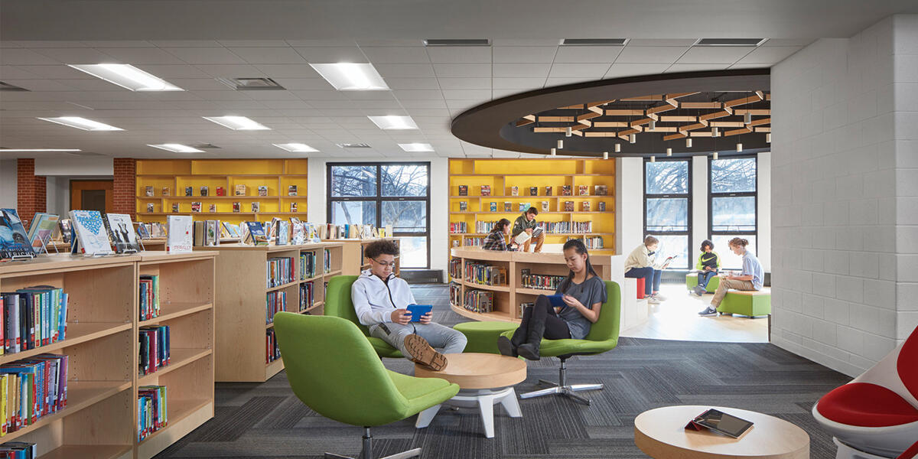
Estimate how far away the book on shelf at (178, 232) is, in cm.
361.1
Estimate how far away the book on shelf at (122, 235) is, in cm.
302.9
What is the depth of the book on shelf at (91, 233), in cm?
276.8
